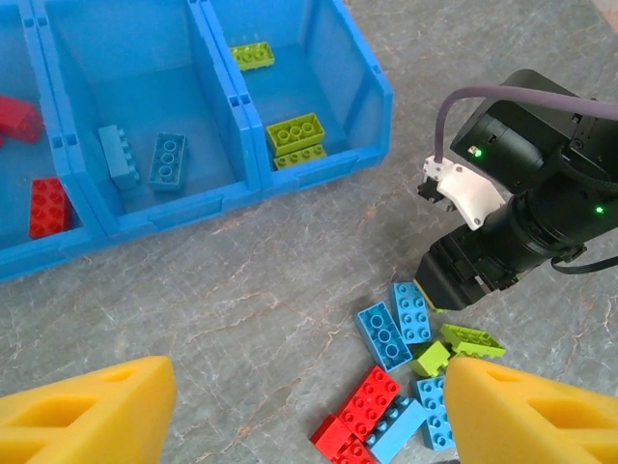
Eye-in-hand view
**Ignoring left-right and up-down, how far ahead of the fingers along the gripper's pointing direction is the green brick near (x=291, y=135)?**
38.9cm

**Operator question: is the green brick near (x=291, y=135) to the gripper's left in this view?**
yes

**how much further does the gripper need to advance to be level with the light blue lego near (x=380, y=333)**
24.3cm

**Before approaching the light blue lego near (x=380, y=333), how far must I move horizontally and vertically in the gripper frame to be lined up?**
7.5cm to the right, 19.5cm down

